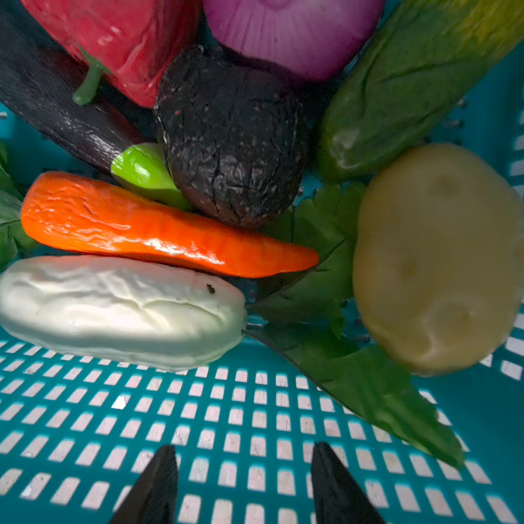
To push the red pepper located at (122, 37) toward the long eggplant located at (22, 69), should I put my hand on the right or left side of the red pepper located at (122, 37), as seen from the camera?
right
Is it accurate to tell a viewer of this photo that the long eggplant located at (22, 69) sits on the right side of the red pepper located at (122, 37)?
no
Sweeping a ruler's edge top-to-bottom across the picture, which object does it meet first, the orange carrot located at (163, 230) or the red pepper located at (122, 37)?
the red pepper
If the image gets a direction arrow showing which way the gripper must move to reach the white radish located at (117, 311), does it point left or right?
left
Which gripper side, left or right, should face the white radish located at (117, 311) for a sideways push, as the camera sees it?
left
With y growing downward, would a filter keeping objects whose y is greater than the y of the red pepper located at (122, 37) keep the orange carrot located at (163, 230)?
yes
